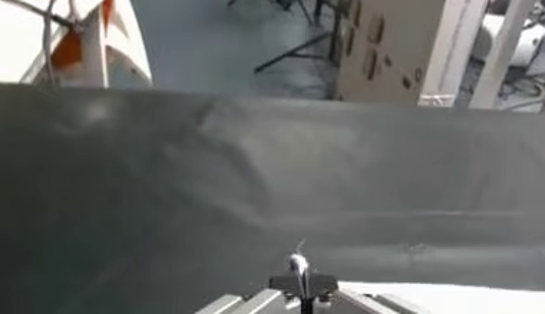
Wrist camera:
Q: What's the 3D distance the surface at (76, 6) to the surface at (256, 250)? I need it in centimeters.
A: around 50.9 centimeters
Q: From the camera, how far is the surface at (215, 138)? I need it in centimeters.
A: around 39.2 centimeters
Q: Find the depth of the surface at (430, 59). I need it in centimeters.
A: around 121.0 centimeters
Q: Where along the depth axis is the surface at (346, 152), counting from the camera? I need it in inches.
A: around 15.5 inches
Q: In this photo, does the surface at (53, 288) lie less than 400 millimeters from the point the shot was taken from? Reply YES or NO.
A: YES
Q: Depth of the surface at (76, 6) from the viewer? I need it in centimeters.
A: around 64.9 centimeters
